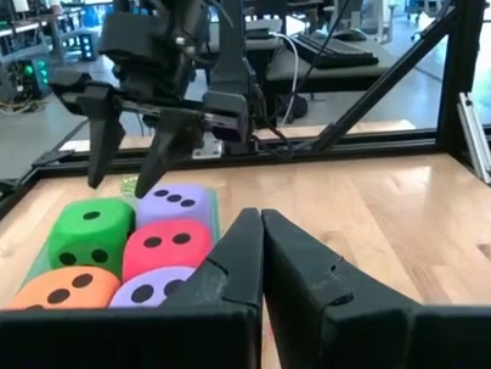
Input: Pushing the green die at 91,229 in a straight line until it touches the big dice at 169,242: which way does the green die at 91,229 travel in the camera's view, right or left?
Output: right
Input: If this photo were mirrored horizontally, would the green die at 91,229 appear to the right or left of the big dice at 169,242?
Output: right
